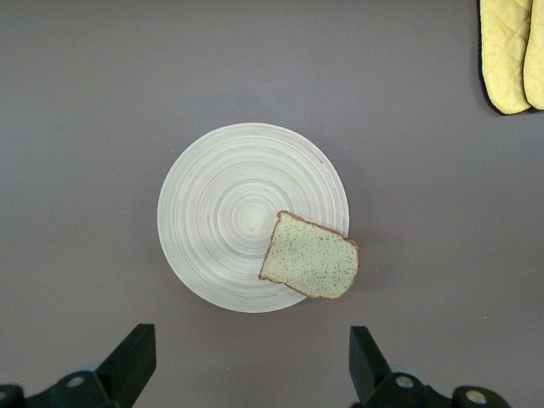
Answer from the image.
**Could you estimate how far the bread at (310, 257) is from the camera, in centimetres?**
50.8 cm or so.

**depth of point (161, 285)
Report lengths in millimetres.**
566 mm.

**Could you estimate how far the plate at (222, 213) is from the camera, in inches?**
Estimated at 21.3 in.

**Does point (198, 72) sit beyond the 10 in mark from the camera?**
Yes

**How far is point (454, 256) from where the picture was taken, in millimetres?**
Looks like 551 mm.

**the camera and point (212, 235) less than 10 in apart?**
No

